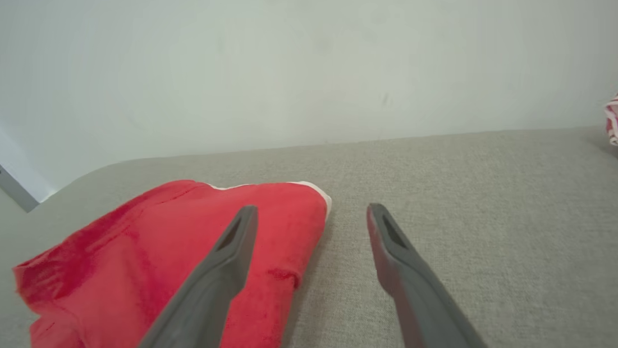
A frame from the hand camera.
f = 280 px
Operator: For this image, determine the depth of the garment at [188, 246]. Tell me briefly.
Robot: About 0.184 meters from the camera.
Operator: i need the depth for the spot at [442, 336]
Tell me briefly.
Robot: Looks like 0.057 meters.
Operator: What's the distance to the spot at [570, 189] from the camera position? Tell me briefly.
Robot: 0.200 meters, roughly.
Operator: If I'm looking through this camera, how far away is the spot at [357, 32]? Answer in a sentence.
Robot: It's about 0.440 meters away.
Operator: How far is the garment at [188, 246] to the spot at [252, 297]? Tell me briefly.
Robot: About 0.063 meters apart.
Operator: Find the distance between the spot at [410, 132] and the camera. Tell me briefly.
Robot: Close to 0.490 meters.
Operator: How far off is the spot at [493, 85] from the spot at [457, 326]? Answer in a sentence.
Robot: The distance is about 0.467 meters.
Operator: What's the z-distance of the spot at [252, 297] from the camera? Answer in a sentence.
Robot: It's roughly 0.150 meters from the lens.
